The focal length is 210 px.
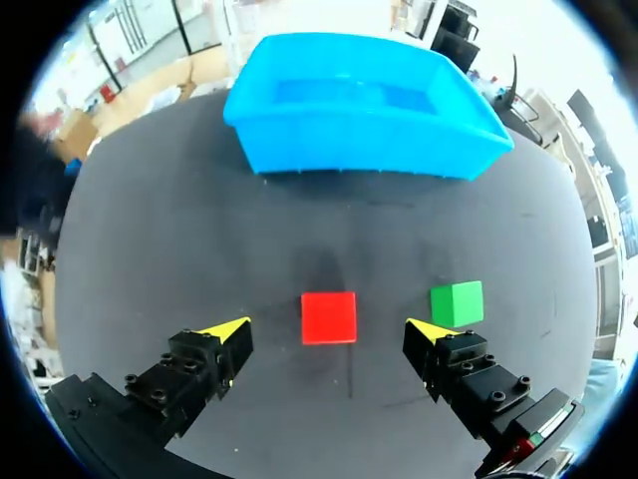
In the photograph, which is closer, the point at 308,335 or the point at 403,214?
the point at 308,335

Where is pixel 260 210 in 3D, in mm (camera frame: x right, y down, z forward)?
(-53, -27, 157)

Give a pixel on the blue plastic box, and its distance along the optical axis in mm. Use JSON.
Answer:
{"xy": [370, 150], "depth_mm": 144}

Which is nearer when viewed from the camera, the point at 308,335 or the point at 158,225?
the point at 308,335

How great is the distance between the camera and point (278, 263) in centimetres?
14.6

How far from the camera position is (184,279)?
13.8 cm

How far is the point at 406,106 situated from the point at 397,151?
0.123 meters

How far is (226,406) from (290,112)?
0.685 feet

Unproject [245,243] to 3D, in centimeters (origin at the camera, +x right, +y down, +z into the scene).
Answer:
(-6.2, 0.0, 14.9)

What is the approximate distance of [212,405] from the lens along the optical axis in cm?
11.1

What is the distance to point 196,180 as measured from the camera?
0.532ft

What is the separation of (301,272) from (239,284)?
4.6 centimetres

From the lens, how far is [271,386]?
0.396 ft

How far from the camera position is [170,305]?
0.429 feet

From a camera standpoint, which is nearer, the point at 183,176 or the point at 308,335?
the point at 308,335

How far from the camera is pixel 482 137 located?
0.110m

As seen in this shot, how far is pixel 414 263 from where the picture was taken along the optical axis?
15.3 cm

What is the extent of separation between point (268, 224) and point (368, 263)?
8.0 centimetres
